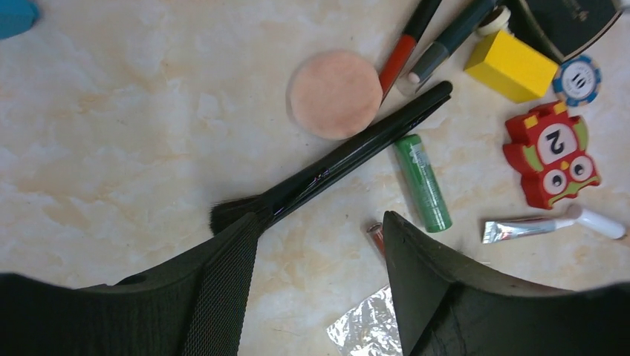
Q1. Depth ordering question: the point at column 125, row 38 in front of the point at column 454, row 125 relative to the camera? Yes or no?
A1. yes

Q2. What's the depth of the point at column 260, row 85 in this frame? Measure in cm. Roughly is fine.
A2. ~21 centimeters

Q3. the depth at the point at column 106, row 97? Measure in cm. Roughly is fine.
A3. ~20 centimeters

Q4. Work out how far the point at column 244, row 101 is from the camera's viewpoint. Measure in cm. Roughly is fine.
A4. ~21 centimeters

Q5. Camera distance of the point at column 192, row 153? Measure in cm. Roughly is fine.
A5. ~21 centimeters

